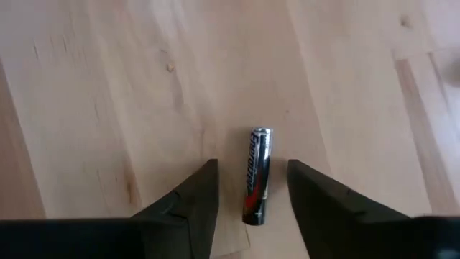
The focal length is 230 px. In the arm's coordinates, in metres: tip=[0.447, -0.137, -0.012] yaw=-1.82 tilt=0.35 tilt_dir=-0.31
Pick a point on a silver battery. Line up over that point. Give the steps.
Silver battery: pixel (256, 176)
Where the gripper would land: (257, 170)
Offset right in the picture: about -0.002 m
Offset up in the picture: about 0.000 m
Picture right, in the arm's axes = (cos(yaw), sin(yaw)) = (cos(-1.82), sin(-1.82)) = (-0.247, -0.969)
Picture up, in the arm's axes = (-sin(yaw), cos(yaw)) = (0.969, -0.247)
Move = offset right * picture right + offset up * picture up = -0.002 * (-0.247, -0.969) + 0.000 * (0.969, -0.247) = (0.000, 0.002) m
Goal = tip + move = (0.447, -0.137) + (0.000, 0.002) = (0.447, -0.135) m
Distance to move = sqrt(0.000^2 + 0.002^2) = 0.002 m
Lined up already (within 0.02 m)? 0.002 < 0.02, so yes
